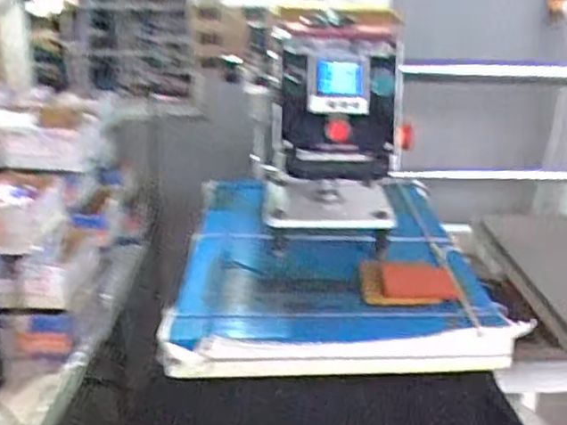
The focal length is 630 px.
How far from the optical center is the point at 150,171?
1816mm

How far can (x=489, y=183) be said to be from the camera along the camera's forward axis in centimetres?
150.6

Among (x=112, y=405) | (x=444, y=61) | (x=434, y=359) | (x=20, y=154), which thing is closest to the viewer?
(x=434, y=359)

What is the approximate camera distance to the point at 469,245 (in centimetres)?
162.9

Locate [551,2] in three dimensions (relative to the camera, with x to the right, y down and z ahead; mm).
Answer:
(554, -437, 1258)

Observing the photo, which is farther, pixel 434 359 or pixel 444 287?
pixel 444 287

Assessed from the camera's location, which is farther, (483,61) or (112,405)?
(112,405)

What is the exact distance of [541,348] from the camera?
97.2cm

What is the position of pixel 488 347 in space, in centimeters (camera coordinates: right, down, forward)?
(24.8, 16.5, 73.8)

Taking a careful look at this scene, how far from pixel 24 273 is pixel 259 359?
1.539ft

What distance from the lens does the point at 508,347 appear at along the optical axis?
74.1 cm

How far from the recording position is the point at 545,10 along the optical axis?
1288mm

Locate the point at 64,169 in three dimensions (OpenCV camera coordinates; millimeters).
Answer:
(-399, -78, 1191)

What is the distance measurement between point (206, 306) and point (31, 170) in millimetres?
566

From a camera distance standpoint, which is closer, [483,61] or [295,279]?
[295,279]

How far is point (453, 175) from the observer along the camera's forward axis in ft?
4.74

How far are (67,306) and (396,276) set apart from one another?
55.4cm

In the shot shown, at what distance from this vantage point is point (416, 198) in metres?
1.37

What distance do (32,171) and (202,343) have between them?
64.1 centimetres

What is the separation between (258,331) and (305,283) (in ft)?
0.42

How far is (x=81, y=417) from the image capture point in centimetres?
177.7

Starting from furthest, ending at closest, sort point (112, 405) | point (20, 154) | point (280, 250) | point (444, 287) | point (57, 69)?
point (112, 405) > point (57, 69) > point (20, 154) > point (280, 250) > point (444, 287)

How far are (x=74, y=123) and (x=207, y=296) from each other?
65.7cm
